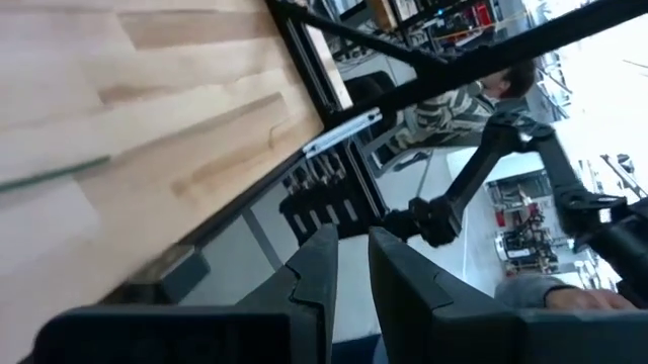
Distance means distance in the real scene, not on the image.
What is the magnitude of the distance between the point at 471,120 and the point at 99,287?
2050 mm

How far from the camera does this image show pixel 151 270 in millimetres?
259

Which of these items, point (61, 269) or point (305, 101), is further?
point (305, 101)

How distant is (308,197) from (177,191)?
41.5 centimetres

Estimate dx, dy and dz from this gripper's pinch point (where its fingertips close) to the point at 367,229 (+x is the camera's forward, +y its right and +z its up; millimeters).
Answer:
(589, 77, -75)

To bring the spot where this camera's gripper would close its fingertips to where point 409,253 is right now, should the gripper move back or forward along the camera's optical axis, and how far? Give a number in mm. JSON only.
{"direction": "back", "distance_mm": 26}

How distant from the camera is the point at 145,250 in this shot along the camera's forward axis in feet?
0.95

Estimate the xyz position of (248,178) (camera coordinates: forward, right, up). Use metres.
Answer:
(0.428, -0.101, 0.008)

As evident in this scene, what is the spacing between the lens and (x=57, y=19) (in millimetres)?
277

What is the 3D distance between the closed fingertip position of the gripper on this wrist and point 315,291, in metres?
0.05

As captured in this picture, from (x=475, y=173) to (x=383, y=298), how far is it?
63.7cm

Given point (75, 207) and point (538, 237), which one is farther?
point (538, 237)

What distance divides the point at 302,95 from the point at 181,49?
0.837ft

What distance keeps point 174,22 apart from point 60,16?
0.13m

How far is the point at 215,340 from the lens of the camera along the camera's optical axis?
0.114 ft

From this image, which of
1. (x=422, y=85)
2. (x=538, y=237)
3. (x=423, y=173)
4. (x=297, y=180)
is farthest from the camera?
(x=538, y=237)

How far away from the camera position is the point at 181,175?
342 millimetres

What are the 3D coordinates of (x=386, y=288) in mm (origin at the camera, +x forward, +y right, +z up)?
(83, 15, -26)

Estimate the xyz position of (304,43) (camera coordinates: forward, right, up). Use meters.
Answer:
(0.624, -0.042, 0.269)

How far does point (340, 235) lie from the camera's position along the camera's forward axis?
72.7 cm

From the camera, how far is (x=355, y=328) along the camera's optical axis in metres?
2.23

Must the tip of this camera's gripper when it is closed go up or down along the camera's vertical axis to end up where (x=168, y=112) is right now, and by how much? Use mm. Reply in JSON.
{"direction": "up", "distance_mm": 96}

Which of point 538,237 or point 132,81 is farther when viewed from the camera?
point 538,237

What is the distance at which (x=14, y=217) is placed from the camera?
22.2 cm

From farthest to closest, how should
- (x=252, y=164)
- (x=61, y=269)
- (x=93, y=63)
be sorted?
1. (x=252, y=164)
2. (x=93, y=63)
3. (x=61, y=269)

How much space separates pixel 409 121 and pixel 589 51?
355.0 cm

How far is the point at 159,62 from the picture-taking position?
35.5 cm
